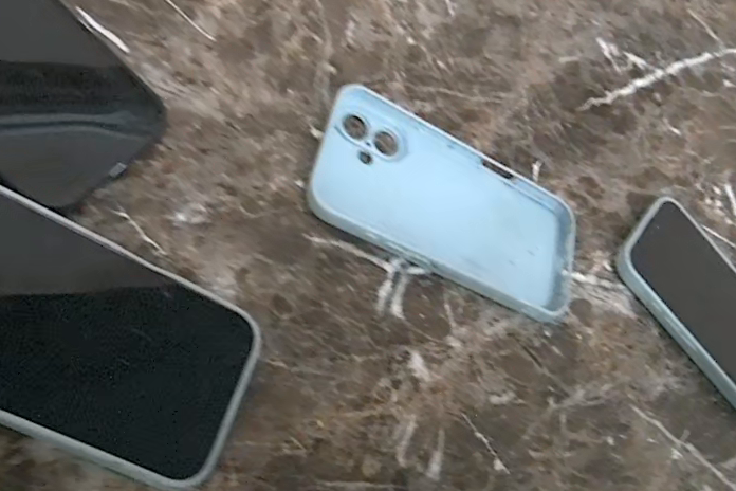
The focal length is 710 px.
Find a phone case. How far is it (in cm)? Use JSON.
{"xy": [403, 185], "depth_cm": 36.7}
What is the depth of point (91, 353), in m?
0.264
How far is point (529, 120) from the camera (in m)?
0.435
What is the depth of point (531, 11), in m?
0.472
